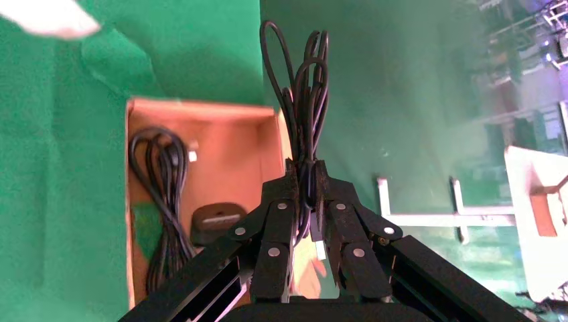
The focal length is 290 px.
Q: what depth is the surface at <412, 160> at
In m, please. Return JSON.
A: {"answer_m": 2.017}
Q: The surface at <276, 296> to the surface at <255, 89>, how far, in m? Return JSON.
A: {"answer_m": 0.409}
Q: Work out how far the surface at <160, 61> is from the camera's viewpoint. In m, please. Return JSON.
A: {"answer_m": 0.373}
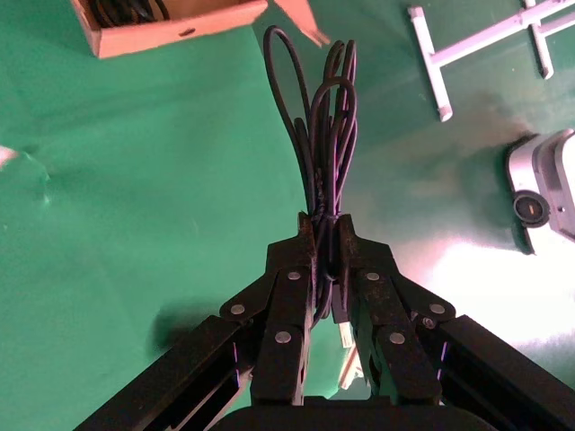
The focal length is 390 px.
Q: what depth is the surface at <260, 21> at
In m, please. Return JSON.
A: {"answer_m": 0.486}
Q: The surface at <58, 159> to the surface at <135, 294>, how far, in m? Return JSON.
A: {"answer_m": 0.145}
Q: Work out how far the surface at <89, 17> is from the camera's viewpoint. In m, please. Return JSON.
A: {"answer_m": 0.378}
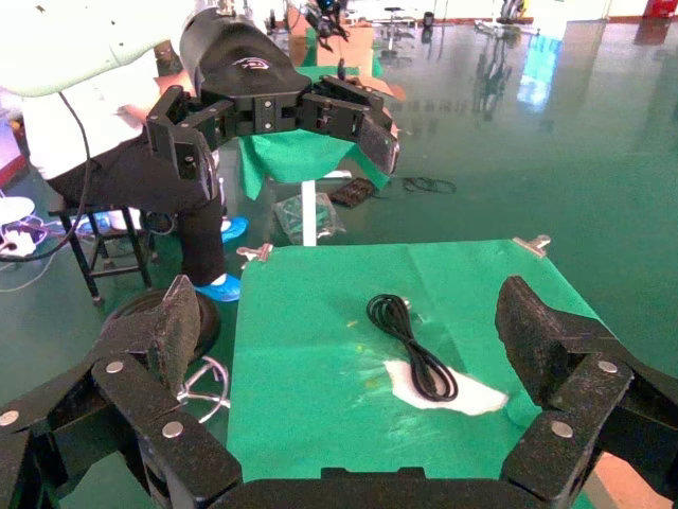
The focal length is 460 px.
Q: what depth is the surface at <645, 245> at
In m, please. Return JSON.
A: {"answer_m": 2.293}
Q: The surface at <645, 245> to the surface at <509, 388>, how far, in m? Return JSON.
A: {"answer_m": 2.077}
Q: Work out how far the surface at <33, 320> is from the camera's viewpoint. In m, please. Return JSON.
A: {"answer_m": 1.776}
